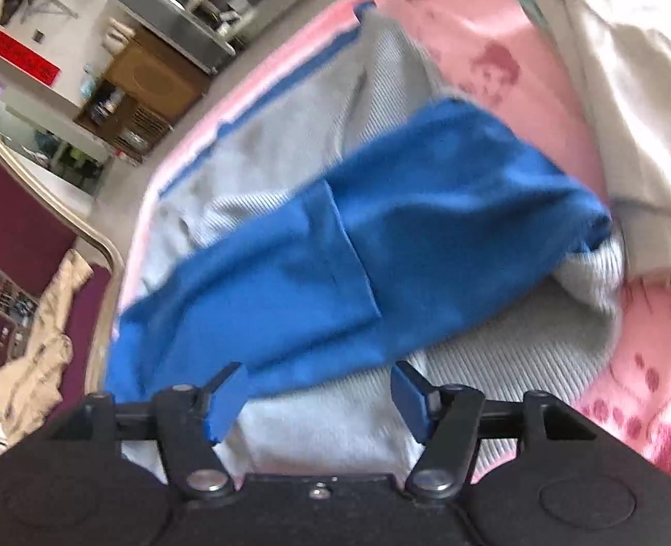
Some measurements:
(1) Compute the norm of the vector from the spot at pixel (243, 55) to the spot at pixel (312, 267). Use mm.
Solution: Roughly 2277 mm.
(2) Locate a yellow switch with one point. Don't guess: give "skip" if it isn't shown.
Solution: skip
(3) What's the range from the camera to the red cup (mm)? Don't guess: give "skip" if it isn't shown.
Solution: skip
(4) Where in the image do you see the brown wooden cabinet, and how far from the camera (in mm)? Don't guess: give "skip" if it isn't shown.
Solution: (149, 82), 1946 mm
